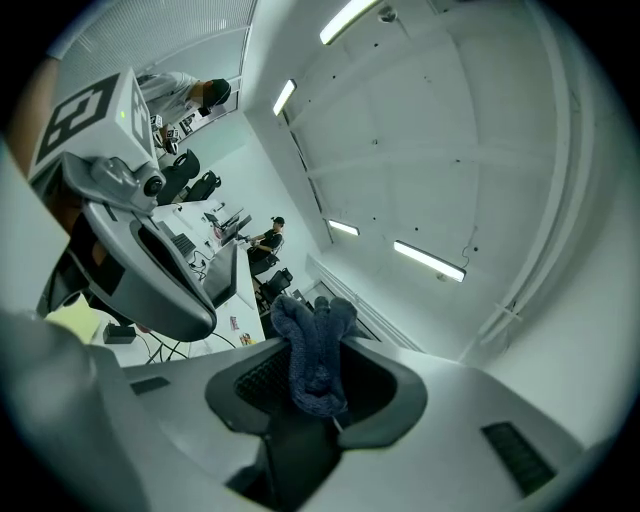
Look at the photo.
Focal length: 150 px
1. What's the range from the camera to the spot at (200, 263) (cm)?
That's 92.9 centimetres.
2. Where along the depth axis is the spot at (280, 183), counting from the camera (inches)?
Depth: 165.0 inches.
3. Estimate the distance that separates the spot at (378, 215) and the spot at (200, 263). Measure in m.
Just about 3.314 metres.
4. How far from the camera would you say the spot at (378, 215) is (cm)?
Roughly 319.9 centimetres from the viewpoint.
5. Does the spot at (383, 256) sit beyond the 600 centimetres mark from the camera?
No
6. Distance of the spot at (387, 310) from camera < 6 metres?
Yes
